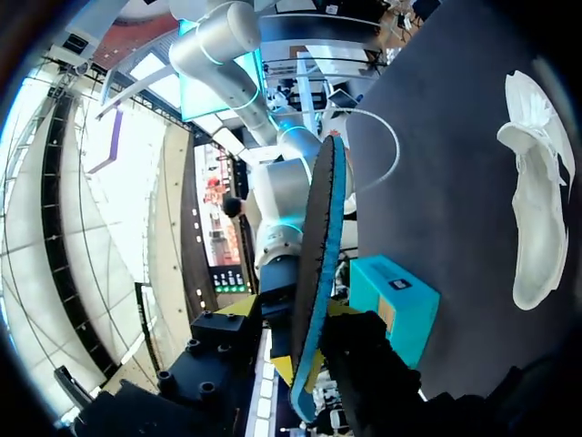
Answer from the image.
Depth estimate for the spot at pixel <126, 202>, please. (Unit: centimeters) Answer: Close to 339.0 centimeters.
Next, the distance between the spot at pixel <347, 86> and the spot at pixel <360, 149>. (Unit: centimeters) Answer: They're about 227.0 centimeters apart.
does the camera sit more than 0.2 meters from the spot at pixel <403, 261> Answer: yes
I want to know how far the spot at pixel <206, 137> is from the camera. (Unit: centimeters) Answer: Somewhere near 589.7 centimeters.
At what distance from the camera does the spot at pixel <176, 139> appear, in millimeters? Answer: It's 4973 millimeters away.
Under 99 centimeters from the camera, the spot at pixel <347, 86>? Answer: no
